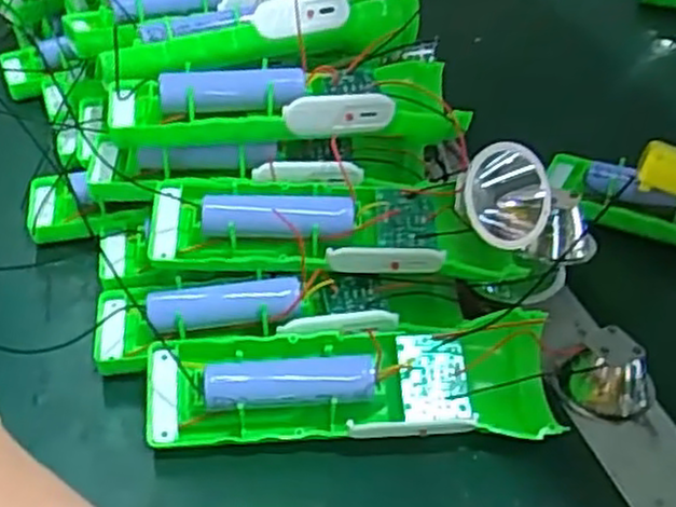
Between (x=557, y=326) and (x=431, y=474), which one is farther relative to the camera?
(x=557, y=326)

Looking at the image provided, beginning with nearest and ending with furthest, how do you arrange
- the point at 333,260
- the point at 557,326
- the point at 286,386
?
the point at 286,386
the point at 333,260
the point at 557,326

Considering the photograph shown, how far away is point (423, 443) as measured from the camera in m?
0.33

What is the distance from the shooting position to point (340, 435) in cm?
32.2

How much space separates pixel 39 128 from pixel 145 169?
16.1cm

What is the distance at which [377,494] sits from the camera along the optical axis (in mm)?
318

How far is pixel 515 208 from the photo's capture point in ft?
1.17

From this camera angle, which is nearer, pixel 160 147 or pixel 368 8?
pixel 160 147

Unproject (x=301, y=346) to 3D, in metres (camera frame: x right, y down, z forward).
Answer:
(-0.015, 0.038, 0.329)

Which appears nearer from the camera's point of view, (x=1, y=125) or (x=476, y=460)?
(x=476, y=460)

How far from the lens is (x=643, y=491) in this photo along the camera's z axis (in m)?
0.33

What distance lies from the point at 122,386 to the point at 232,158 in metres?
0.12

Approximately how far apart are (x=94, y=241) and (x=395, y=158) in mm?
158

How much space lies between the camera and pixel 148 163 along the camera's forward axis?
0.39 m

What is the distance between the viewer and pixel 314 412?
329mm

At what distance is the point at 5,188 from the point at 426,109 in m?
0.31

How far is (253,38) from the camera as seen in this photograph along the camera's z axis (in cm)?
40.9

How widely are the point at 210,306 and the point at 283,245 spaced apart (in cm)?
4.2

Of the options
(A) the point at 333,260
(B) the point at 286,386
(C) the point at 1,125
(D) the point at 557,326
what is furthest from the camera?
(C) the point at 1,125

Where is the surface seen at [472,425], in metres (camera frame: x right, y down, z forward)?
(0.052, 0.067, 0.321)

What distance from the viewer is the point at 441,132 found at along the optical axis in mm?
387

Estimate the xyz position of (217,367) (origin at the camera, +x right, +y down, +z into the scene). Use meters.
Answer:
(-0.047, 0.045, 0.318)

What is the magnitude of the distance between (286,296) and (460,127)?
11.5 cm
